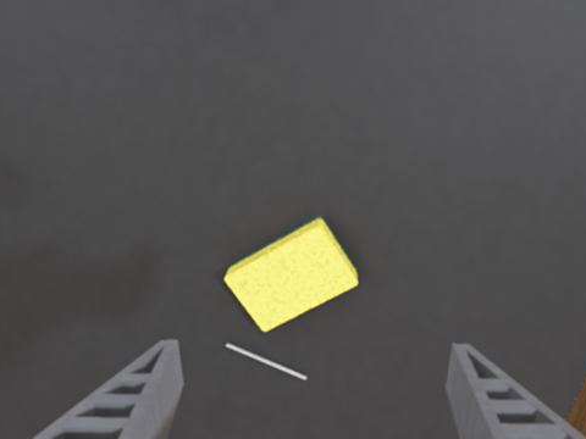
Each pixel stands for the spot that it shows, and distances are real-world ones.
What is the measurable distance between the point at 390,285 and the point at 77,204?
28.0cm

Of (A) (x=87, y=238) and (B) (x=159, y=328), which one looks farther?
(B) (x=159, y=328)

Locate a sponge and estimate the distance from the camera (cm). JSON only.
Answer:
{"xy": [292, 274], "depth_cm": 41.7}

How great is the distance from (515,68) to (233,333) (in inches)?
12.96

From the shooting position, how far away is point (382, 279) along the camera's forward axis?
0.442 meters

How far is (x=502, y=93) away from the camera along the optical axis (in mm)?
375

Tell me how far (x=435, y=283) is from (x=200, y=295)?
0.211m

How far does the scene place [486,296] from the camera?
44.0 cm

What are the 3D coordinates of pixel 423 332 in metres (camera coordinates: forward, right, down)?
(0.459, 0.120, 0.104)

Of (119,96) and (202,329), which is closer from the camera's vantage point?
(119,96)

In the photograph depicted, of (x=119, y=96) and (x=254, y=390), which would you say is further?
(x=254, y=390)

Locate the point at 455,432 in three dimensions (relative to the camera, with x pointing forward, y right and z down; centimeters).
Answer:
(49.9, 16.4, 21.4)

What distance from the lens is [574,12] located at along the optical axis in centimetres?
35.1

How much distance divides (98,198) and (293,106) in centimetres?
18.5

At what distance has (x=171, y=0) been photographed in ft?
1.212

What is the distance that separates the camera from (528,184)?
0.400 m

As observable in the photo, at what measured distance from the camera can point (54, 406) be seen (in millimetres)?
523

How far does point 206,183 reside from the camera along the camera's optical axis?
16.55 inches
